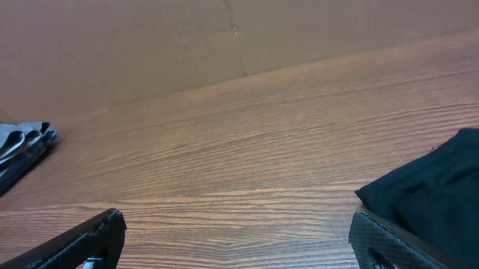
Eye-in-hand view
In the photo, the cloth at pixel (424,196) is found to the right of the gripper.
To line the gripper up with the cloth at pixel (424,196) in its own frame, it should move 0.183 m right and 0.084 m down.
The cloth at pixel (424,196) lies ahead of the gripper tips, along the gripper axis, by 0.119 m.
